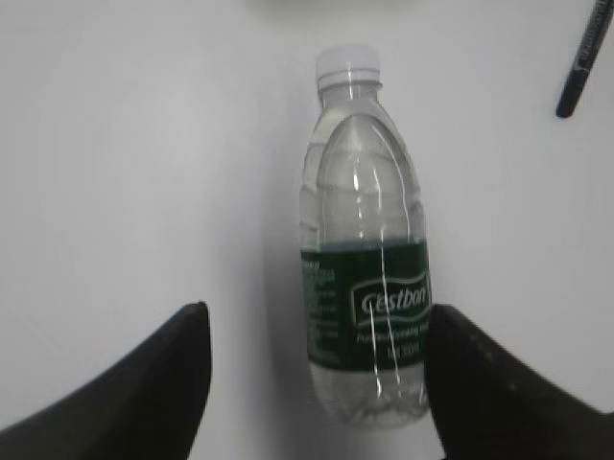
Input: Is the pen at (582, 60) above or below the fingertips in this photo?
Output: Above
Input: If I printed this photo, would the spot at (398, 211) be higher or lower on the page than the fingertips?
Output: Higher
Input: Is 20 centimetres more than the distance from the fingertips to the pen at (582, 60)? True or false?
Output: False
